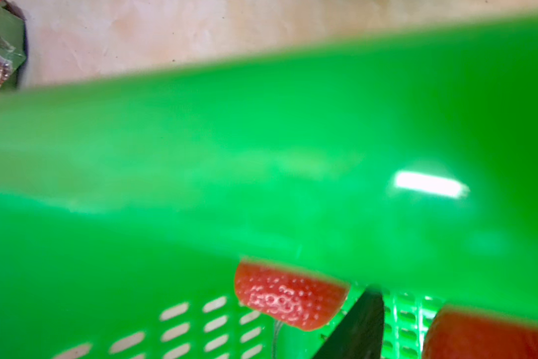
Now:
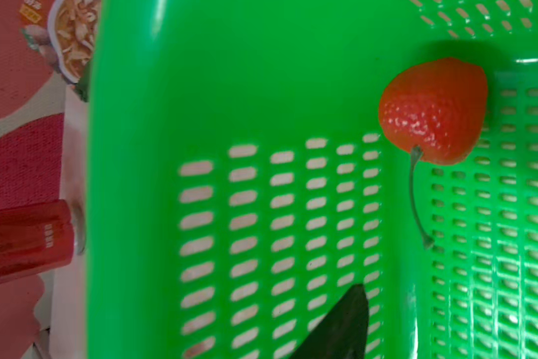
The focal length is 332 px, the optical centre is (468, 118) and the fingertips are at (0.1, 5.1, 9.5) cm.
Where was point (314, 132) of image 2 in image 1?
[174, 300]
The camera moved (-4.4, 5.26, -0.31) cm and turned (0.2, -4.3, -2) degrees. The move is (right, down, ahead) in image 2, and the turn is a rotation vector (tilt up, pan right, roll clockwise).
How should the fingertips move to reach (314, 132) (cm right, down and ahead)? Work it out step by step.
Same point in image 1: (174, 300)
Lens distortion: small
Without the rotation = (174, 300) rotated by (-0.2, 4.3, 2) degrees = (210, 281)
Shift in y = 281 - 132 = 149 px
Pixels from centre = 281 - 118 = 163 px
Depth = (focal length * move down - pixels from centre * move ahead) / shift = (332 * 5.26 - 163 * (-0.31)) / 149 = (1746.32 - (-50.53)) / 149 = 1796.85 / 149 = 12.1 cm
Right of the camera = (x - centre x) * depth / focal length = (314 - 468) * 12.1 / 332 = -5.6 cm
Down from the camera = (y - centre y) * depth / focal length = (132 - 118) * 12.1 / 332 = 0.5 cm
Offset = (right, down, depth) - fingertips = (-5.6, 0.5, 12.1) - (0.1, 5.1, 9.5) = (-5.7, -4.6, 2.6) cm
Between the fingers? no
